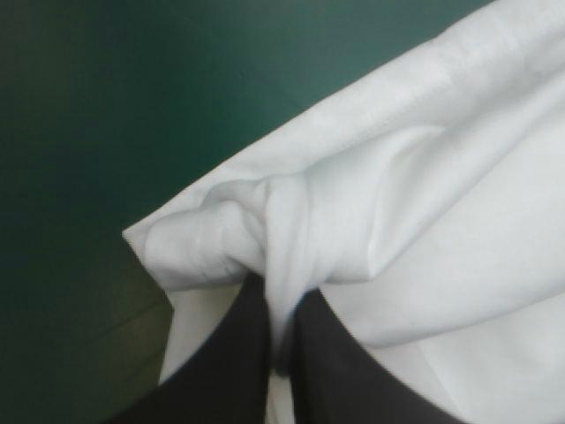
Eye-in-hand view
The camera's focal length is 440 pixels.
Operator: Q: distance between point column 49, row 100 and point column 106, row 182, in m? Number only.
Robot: 0.04
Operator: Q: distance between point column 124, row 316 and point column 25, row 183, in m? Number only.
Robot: 0.07
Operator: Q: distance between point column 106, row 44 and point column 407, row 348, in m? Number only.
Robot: 0.17
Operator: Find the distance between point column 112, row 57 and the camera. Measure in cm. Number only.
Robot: 18
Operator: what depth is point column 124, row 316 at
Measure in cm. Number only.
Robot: 19
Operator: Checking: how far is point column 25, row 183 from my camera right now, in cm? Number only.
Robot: 19
